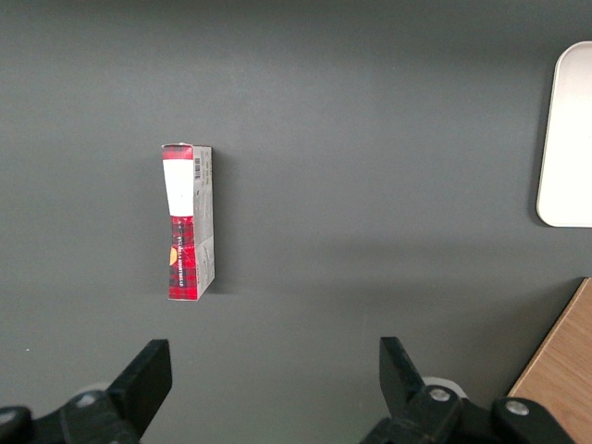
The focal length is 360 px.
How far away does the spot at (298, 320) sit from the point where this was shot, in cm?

About 58.8 centimetres from the camera.

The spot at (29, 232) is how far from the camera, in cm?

Looks like 55.5 centimetres.

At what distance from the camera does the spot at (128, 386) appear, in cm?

It's roughly 10.7 centimetres from the lens.

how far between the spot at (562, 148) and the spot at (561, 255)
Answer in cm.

They're about 16.8 centimetres apart.

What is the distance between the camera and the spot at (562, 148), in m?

0.527 metres or so.

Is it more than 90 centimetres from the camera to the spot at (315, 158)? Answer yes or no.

No.

